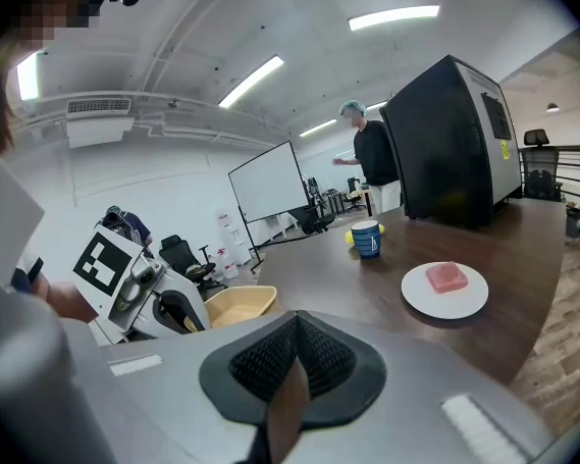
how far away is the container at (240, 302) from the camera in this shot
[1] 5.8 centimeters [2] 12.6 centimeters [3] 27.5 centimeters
3
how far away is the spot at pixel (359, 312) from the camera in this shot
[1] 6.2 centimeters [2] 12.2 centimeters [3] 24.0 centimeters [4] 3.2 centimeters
3
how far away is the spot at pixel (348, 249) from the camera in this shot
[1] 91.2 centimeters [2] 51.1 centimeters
2
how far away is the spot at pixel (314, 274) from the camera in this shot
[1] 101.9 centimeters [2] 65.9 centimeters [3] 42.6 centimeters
3
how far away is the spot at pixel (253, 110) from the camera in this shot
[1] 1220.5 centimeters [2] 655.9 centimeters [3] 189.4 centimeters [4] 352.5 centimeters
4
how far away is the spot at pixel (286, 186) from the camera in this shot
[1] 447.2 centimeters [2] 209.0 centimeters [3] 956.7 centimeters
2
